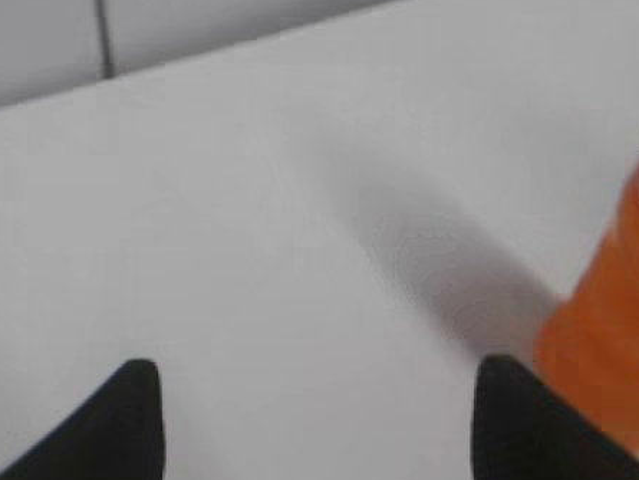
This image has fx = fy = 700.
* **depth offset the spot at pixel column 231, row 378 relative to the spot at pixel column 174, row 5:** -13.3 cm
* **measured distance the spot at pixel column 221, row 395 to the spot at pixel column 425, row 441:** 8.3 cm
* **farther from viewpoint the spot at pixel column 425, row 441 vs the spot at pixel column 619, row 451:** the spot at pixel column 425, row 441
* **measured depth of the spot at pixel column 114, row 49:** 42.9 cm
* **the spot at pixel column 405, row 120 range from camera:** 41.6 cm
